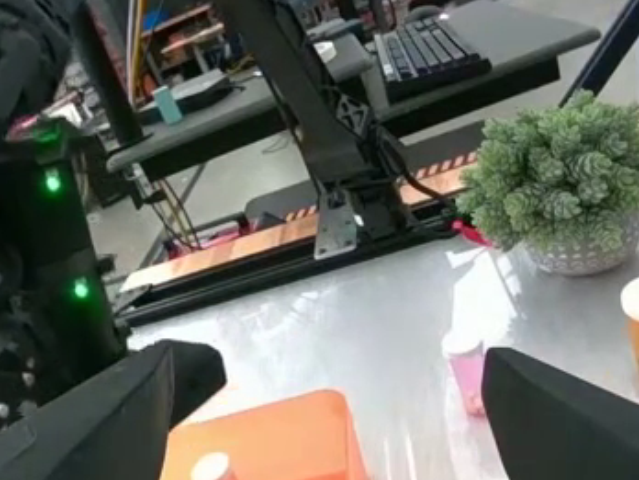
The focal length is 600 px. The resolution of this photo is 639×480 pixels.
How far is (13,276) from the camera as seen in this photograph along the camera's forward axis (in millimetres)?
277

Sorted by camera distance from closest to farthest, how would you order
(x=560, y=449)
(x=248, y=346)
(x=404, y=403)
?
(x=560, y=449), (x=404, y=403), (x=248, y=346)

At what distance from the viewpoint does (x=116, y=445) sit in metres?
0.076

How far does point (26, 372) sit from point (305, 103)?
1.200 feet

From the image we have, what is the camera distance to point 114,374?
89 mm

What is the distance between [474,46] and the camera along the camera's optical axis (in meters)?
0.992

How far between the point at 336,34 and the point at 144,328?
0.561 metres

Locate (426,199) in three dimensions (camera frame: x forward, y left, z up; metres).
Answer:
(0.710, -0.124, 0.046)

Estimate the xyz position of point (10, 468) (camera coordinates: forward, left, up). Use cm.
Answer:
(6.0, 3.3, -2.4)

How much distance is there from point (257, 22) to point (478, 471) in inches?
15.20

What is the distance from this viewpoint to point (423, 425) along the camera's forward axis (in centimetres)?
43.0

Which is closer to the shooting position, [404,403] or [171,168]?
[404,403]

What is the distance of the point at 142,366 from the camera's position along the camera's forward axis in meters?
0.093

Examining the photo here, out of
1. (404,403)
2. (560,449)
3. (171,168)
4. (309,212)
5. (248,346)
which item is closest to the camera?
(560,449)

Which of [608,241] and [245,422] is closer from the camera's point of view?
[245,422]

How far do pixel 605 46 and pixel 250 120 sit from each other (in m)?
0.523

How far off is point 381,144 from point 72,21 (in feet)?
1.205

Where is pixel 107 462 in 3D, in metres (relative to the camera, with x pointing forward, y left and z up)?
(0.073, 0.027, -0.028)

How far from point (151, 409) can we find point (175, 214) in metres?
1.233

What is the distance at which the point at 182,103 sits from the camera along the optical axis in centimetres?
102.9

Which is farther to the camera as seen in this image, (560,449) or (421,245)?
(421,245)

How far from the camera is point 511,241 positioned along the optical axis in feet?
1.647

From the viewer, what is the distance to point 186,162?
0.969 metres
